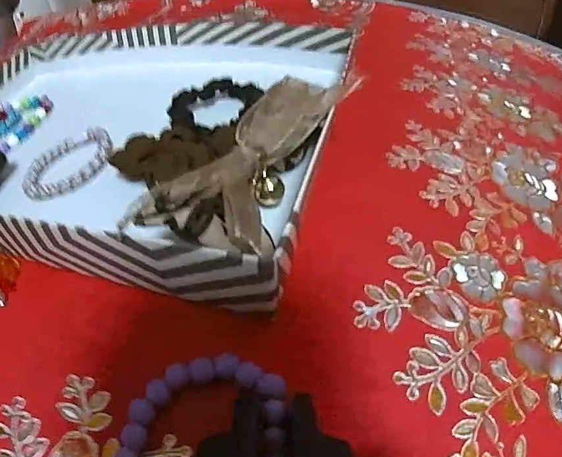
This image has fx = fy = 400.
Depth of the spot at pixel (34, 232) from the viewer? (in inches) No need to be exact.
It's about 6 inches away.
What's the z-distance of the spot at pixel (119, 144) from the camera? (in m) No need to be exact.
About 0.24 metres.
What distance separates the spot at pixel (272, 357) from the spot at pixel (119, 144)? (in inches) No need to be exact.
It's about 7 inches.
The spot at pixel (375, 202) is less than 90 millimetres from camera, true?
No
